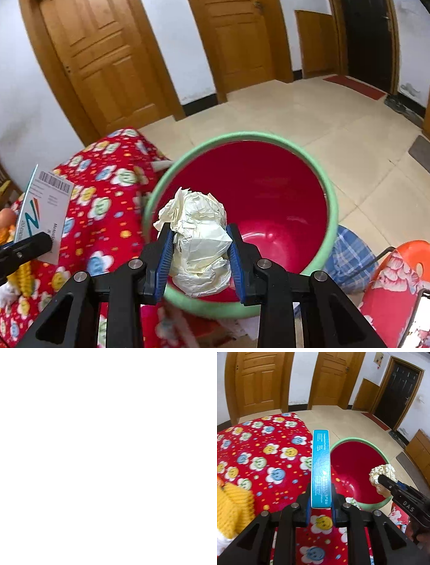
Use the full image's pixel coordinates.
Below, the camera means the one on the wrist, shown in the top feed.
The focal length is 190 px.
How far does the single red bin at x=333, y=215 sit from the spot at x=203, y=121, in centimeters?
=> 151.4 centimeters
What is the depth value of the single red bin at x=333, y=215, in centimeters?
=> 15.7 centimeters
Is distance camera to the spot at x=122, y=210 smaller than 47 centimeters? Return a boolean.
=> true
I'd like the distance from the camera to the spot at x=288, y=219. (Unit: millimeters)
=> 343 millimeters
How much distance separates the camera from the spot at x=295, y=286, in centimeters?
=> 6.5 centimeters
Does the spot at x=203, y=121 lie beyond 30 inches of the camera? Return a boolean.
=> true
